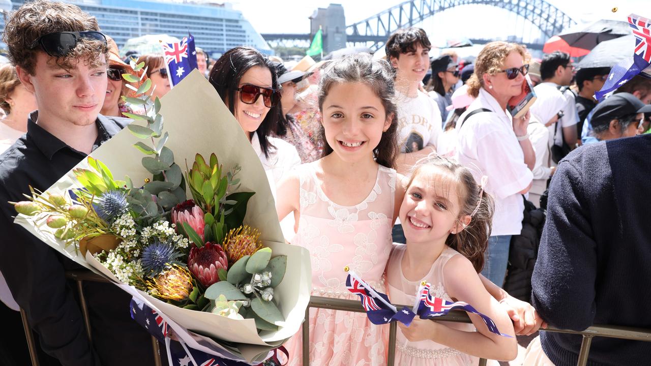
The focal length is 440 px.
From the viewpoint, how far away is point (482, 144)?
288 cm

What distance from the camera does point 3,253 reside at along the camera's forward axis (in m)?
1.45

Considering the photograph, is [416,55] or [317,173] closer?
[317,173]

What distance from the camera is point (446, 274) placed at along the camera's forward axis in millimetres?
1628

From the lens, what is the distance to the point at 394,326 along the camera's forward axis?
1486 millimetres

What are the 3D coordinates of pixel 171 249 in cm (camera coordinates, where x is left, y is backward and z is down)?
(38, -108, 16)

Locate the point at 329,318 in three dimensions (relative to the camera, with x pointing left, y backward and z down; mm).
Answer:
(-18, -1794, 551)

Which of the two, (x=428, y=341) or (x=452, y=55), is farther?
(x=452, y=55)

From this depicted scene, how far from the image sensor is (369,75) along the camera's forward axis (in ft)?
5.94

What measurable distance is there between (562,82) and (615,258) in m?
5.19

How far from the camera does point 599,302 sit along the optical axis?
141 centimetres

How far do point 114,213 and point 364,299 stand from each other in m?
0.70

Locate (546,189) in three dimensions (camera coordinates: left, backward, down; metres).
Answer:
(-1.77, -3.54, 0.05)

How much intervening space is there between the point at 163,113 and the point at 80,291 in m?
0.78

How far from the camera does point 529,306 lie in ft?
4.86

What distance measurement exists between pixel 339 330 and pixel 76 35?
1509mm

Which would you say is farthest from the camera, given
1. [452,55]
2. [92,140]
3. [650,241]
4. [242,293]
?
[452,55]

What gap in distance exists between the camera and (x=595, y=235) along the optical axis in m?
1.32

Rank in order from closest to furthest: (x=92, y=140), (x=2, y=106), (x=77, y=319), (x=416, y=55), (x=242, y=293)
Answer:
(x=242, y=293) < (x=77, y=319) < (x=92, y=140) < (x=2, y=106) < (x=416, y=55)

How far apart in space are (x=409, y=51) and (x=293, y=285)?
2.84 m

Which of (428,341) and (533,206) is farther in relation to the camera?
(533,206)

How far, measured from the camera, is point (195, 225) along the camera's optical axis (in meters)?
1.11

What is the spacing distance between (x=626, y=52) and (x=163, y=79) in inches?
174
